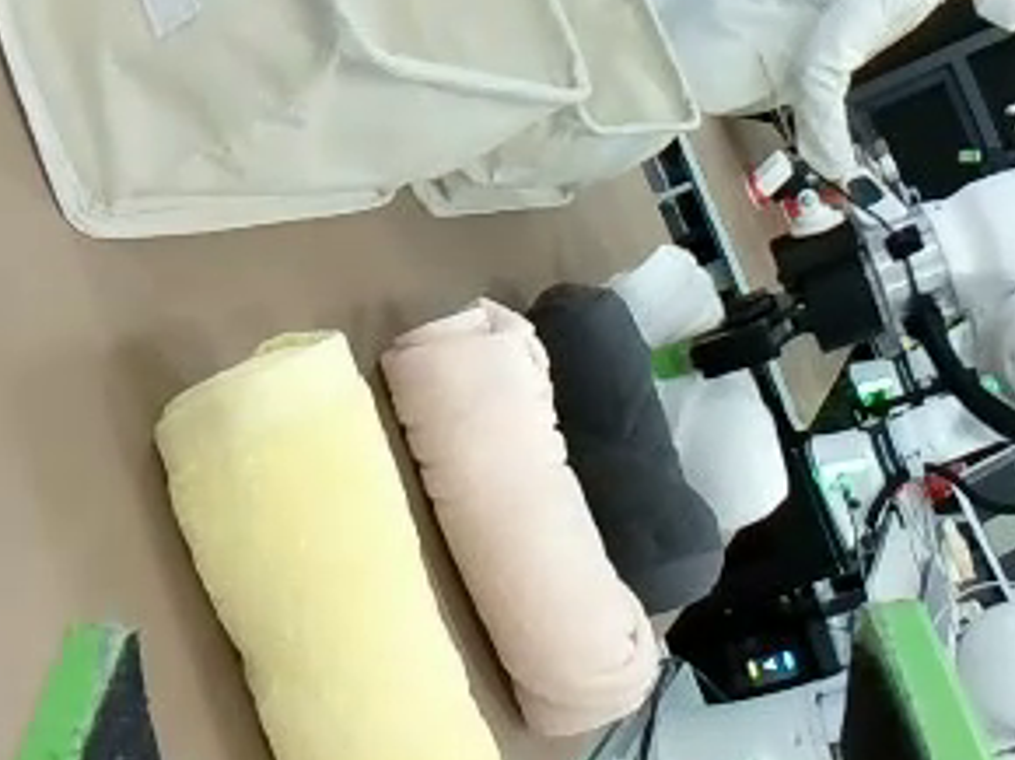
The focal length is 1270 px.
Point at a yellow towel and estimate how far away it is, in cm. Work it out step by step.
Pixel: (344, 621)
Edges: (247, 674), (440, 603)
Size in the image = sqrt((440 - 247)^2 + (674 - 603)^2) = 206 px
True size ≈ 7.5 cm
Distance from the camera = focal length * true size / size in the image = 1270 * 7.5 / 206 = 46.2 cm
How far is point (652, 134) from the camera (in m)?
0.84
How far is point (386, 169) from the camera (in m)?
0.58
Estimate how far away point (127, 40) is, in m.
0.44
